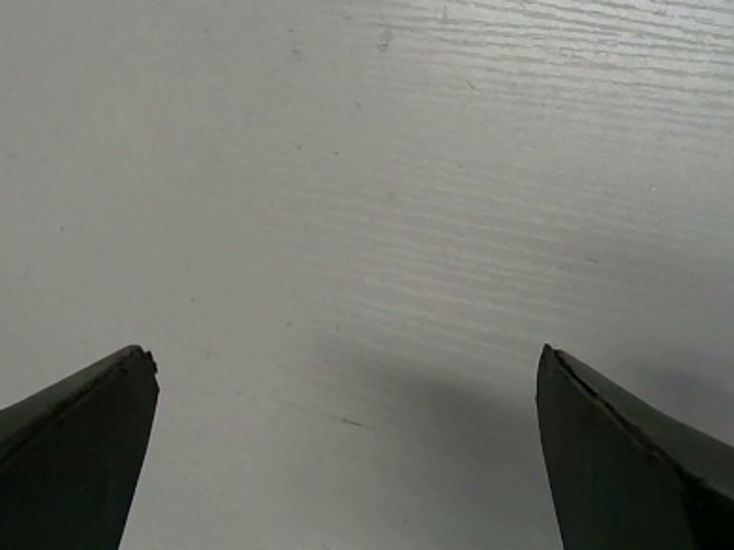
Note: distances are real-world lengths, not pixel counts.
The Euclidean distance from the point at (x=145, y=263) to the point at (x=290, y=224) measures 65 mm.
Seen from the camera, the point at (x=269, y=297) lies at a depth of 263 mm.
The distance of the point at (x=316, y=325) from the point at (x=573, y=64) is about 119 mm.
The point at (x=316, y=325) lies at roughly 258 mm from the camera.
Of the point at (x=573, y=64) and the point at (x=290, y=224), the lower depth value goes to the point at (x=573, y=64).
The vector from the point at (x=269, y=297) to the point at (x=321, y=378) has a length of 34 mm.
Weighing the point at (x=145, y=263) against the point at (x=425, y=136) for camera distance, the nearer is the point at (x=425, y=136).
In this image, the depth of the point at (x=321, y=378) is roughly 260 mm.
